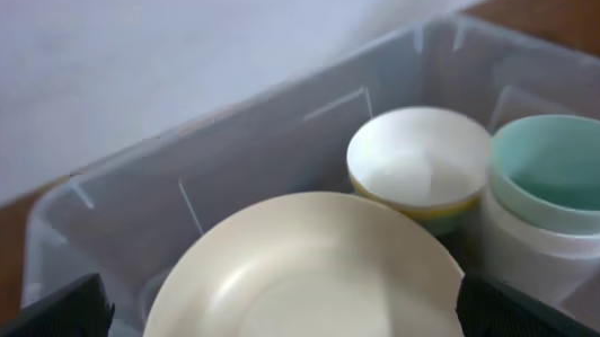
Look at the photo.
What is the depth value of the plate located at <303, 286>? roughly 29.0 centimetres
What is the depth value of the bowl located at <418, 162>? roughly 36.3 centimetres
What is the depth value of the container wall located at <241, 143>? roughly 31.2 centimetres
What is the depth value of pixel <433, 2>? roughly 59.5 centimetres
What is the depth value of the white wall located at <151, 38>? roughly 45.2 centimetres
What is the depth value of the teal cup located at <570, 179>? roughly 23.6 centimetres
